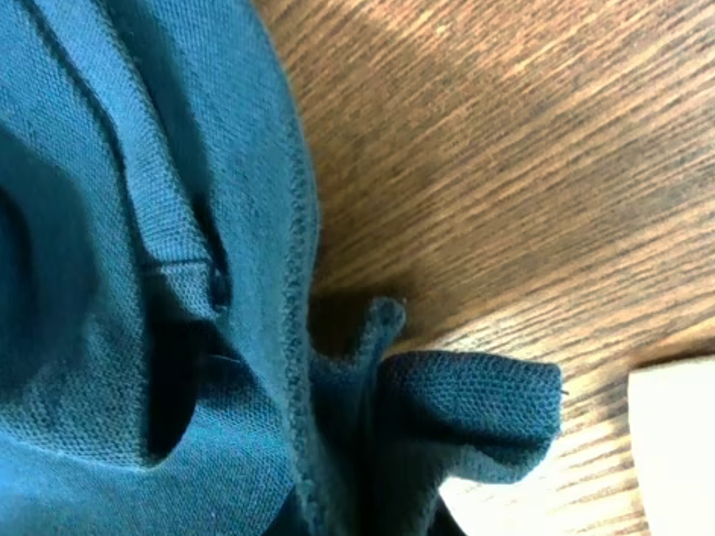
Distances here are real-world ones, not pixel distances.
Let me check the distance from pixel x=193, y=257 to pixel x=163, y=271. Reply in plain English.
Straight line: 0.7cm.

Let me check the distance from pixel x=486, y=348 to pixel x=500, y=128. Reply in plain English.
Straight line: 4.5cm.

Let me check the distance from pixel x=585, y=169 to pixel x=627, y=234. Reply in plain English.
Straight line: 1.4cm.

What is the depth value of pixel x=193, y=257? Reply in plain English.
Somewhere near 9.3cm.

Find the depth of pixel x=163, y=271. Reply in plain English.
It's roughly 9.5cm from the lens.

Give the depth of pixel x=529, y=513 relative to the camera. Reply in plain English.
Depth: 11.7cm.

